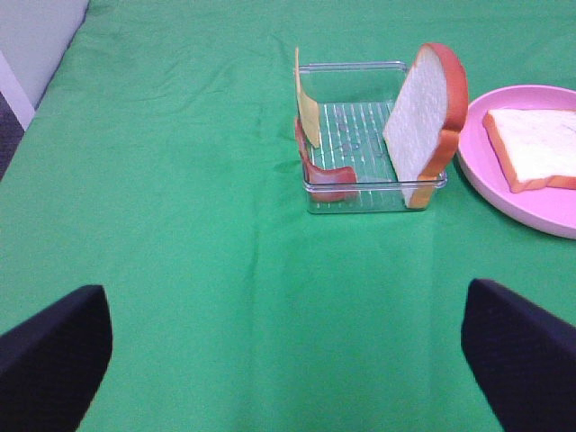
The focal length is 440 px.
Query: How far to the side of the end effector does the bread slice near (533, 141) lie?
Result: 263 millimetres right
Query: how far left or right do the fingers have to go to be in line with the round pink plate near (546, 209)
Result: 262 millimetres right
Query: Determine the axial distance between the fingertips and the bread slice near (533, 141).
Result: around 352 millimetres
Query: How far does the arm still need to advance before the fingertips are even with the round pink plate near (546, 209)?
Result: around 305 millimetres
